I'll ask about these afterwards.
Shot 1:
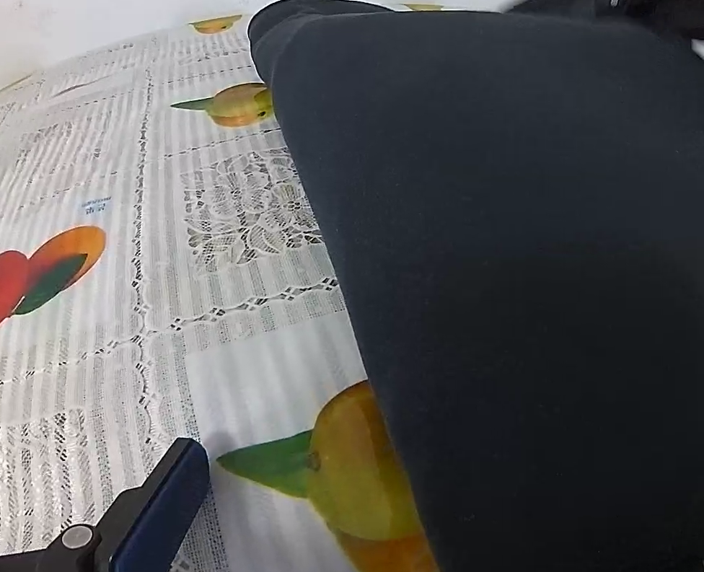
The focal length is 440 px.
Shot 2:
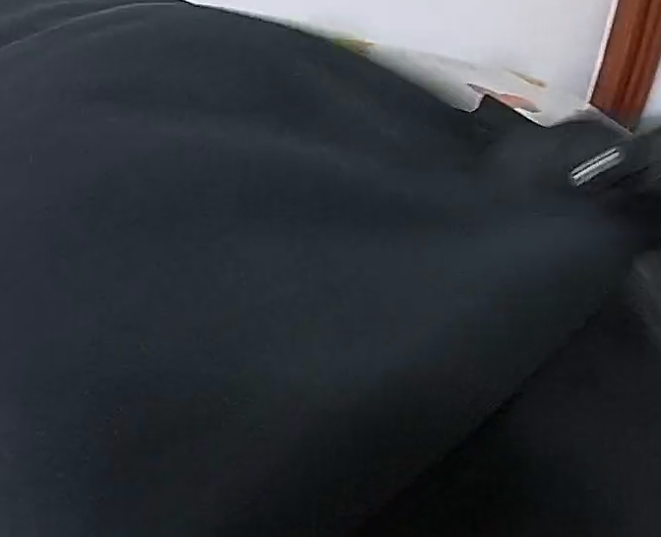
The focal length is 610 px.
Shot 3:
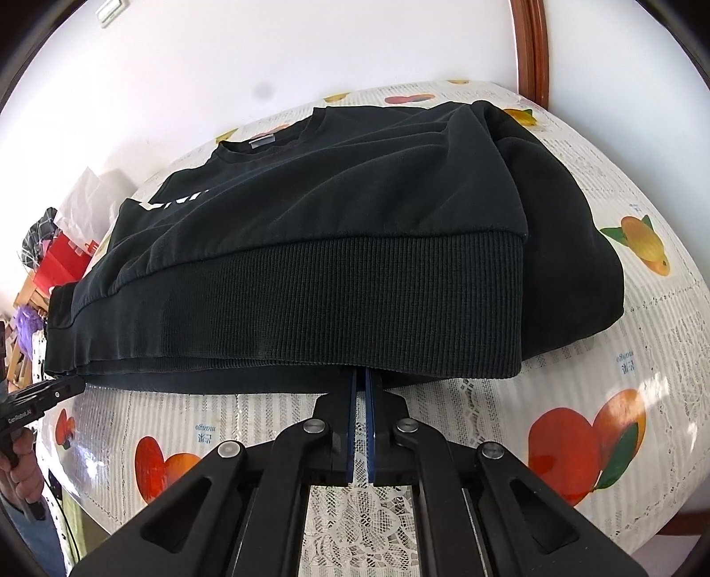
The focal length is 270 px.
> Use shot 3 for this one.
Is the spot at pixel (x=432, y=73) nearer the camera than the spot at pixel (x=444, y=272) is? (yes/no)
no
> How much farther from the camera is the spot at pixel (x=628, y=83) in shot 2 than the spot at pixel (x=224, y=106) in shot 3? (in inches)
13.2 inches
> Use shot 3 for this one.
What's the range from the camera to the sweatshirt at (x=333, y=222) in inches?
4.5 inches
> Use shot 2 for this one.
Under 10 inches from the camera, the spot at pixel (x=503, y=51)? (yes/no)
no
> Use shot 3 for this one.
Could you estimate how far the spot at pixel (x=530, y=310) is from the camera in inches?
4.2 inches
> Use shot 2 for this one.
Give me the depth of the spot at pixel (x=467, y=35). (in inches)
26.3 inches
